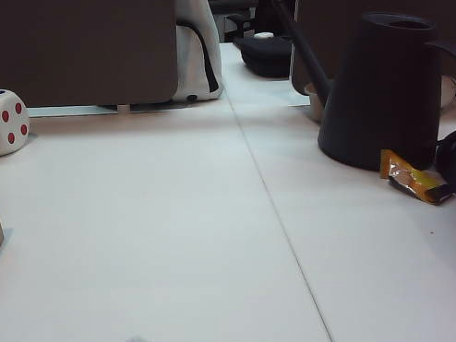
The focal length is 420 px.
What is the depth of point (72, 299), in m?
0.341
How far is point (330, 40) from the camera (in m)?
0.684
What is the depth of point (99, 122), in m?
0.738
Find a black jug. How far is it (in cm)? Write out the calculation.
Location: (381, 90)
Edges: (318, 144), (363, 14)
Apparent size = sqrt((363 - 318)^2 + (144 - 14)^2) = 138 px
True size: about 17.3 cm
Depth = focal length * true size / apparent size = 420 * 17.3 / 138 = 52.7 cm
